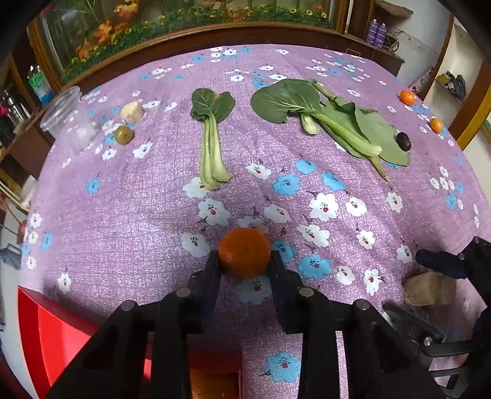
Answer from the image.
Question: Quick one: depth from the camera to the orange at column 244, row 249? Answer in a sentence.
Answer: In this image, the depth of the orange at column 244, row 249 is roughly 106 mm.

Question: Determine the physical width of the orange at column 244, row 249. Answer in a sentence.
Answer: To grasp the orange at column 244, row 249, the gripper must open about 31 mm.

